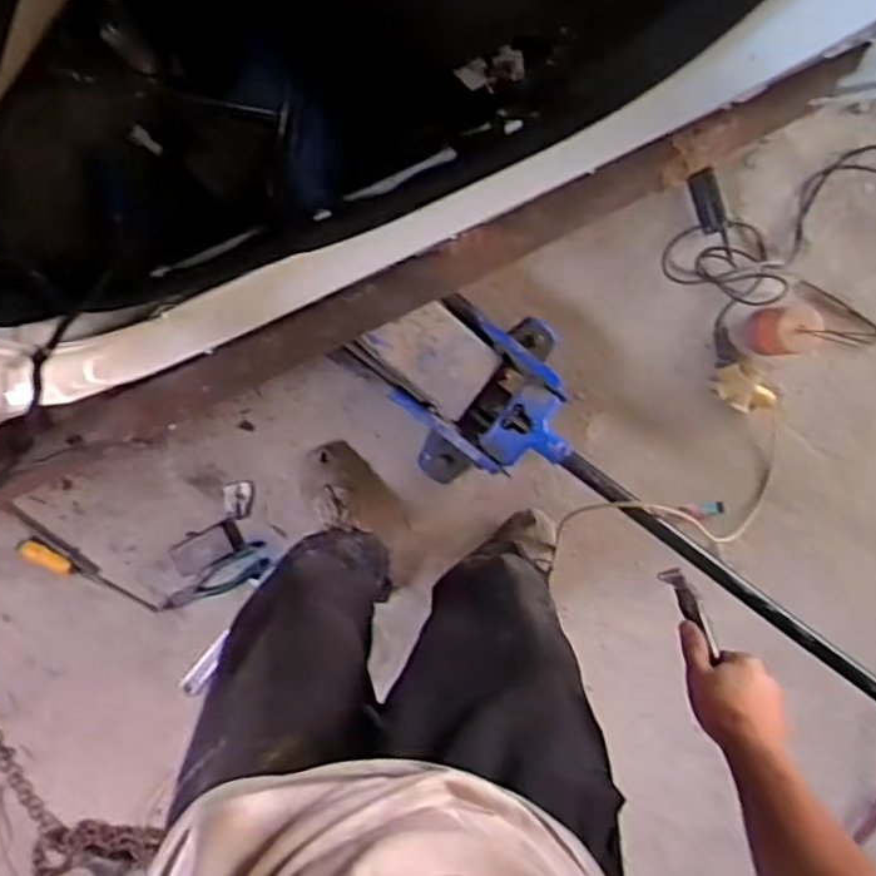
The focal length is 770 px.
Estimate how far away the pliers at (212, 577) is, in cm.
139.1
